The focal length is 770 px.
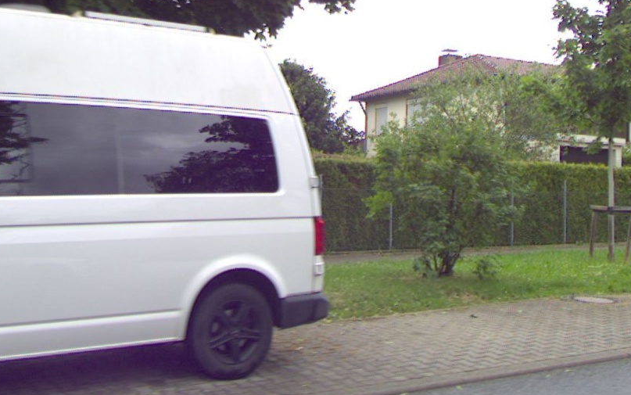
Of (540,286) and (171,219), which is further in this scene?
(540,286)

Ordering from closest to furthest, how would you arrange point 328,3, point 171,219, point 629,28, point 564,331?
point 171,219
point 564,331
point 328,3
point 629,28

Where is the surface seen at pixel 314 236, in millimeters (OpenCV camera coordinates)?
(-20, 283, 5915)

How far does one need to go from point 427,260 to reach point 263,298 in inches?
251

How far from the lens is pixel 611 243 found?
18066mm

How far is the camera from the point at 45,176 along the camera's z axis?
474cm

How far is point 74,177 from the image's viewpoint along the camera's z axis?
15.9ft

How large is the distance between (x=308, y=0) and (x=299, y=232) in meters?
4.96

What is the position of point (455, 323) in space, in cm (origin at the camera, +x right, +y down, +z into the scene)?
(137, 120, 788)

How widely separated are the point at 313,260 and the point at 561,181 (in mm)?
15834

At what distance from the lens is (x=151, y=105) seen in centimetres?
526

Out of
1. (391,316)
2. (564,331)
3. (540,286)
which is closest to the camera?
(564,331)

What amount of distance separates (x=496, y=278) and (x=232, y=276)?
595cm

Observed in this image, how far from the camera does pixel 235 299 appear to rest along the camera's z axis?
5480 mm

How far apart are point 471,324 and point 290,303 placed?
8.56ft

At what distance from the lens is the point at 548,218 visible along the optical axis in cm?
2023

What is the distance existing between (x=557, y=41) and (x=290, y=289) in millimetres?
10243

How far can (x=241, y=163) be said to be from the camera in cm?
558

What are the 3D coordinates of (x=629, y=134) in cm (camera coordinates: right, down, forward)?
(1263, -246, 3256)

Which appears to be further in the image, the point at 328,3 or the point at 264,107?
the point at 328,3

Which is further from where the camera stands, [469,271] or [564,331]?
[469,271]

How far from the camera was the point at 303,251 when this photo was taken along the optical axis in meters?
5.87

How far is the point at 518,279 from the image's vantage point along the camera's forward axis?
10851 millimetres
